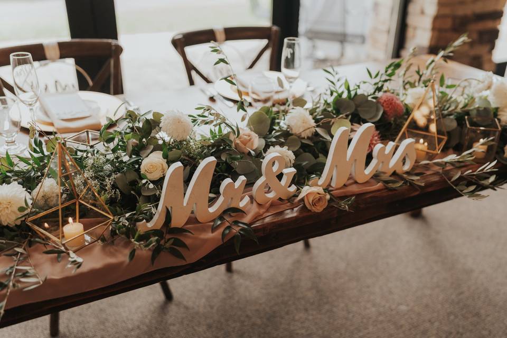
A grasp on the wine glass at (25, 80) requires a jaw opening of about 0.06 meters.
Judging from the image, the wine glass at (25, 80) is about 0.19 meters long.
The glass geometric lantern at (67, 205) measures 0.17 meters across.
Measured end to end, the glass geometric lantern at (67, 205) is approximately 0.23 meters.
